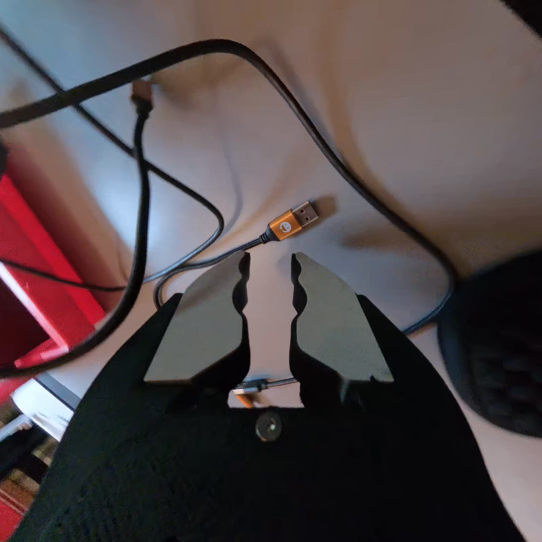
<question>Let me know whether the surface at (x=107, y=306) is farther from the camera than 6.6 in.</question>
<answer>yes</answer>
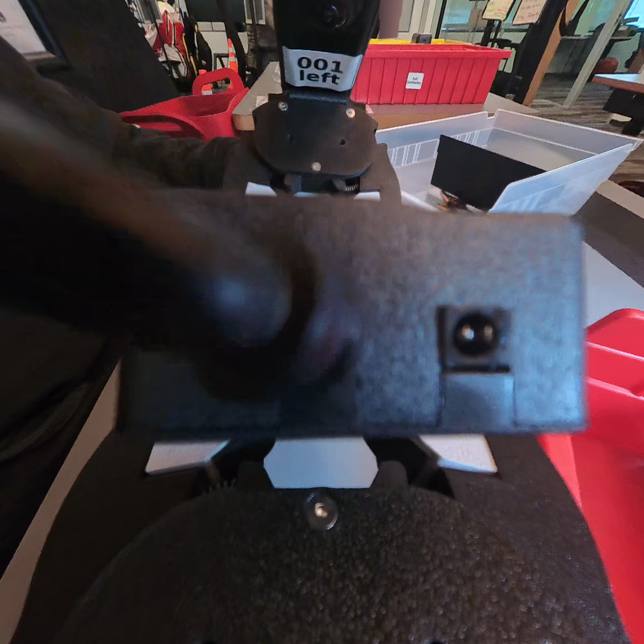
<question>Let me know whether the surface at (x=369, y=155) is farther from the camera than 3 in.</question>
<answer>yes</answer>
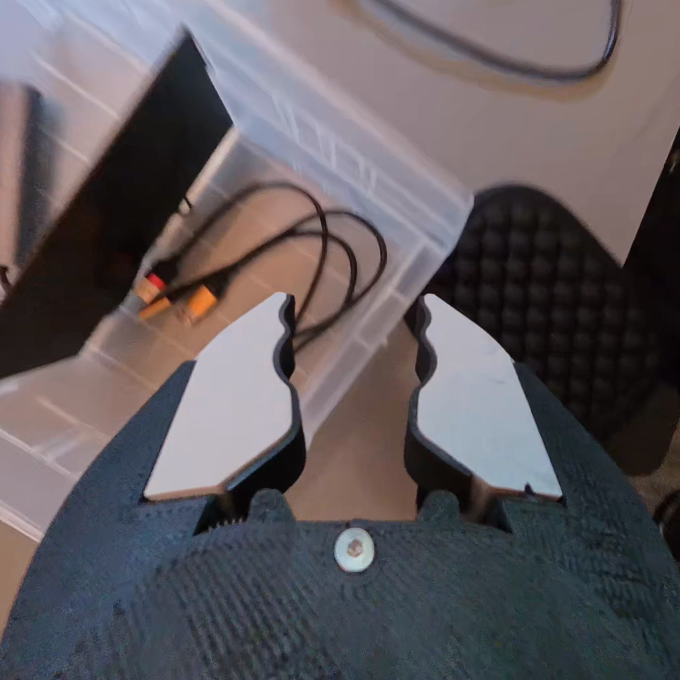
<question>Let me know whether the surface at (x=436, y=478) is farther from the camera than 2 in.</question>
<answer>yes</answer>
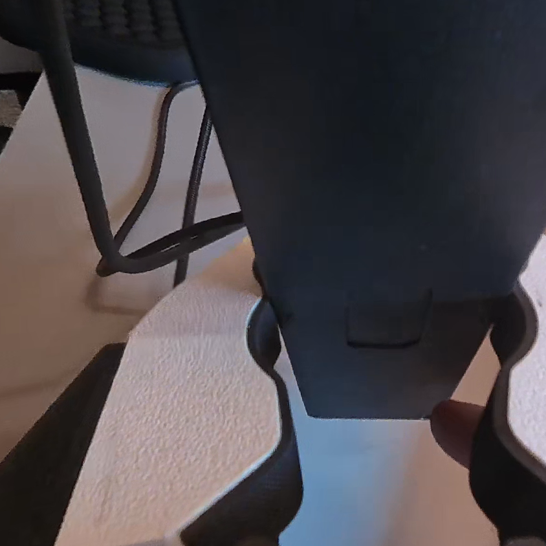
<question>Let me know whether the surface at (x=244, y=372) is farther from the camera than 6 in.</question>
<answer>no</answer>
